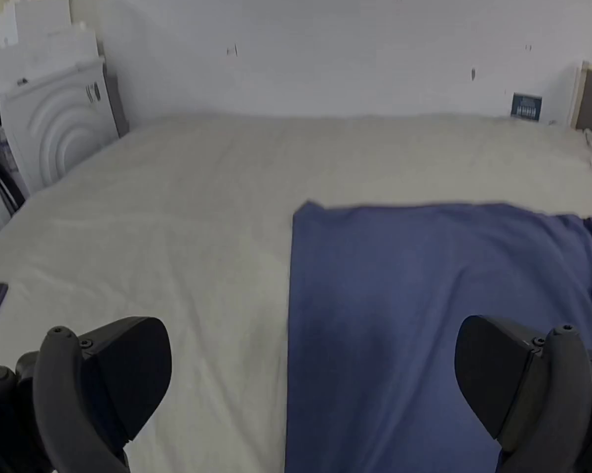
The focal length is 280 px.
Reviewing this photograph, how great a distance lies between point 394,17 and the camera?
75.5 centimetres

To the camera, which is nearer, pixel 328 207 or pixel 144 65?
pixel 328 207

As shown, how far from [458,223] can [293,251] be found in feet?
0.95

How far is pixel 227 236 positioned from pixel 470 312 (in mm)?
390

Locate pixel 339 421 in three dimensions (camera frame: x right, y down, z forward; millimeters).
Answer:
(41, 193, 250)

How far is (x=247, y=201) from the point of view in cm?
54.3

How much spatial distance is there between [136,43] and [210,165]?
86.7 centimetres

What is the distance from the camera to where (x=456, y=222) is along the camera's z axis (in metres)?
0.44

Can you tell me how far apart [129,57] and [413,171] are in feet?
4.22

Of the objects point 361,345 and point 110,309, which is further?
point 110,309

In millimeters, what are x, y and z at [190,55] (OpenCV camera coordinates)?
(-457, -730, 944)

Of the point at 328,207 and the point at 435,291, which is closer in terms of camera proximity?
the point at 435,291

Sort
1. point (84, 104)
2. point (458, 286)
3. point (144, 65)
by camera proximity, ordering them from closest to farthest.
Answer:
point (458, 286), point (84, 104), point (144, 65)

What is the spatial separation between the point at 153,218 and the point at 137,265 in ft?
0.41

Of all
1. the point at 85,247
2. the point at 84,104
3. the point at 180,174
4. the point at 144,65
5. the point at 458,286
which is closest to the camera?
the point at 458,286

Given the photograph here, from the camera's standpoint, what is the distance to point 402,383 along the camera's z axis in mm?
272

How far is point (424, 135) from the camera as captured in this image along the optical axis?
0.77 m

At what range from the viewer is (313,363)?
0.996ft

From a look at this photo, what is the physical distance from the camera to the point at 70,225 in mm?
500

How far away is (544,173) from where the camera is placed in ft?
1.76

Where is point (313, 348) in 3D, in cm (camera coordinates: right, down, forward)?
(1.9, 13.3, 31.7)

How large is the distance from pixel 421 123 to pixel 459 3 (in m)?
0.52

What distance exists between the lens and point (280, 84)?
988 millimetres
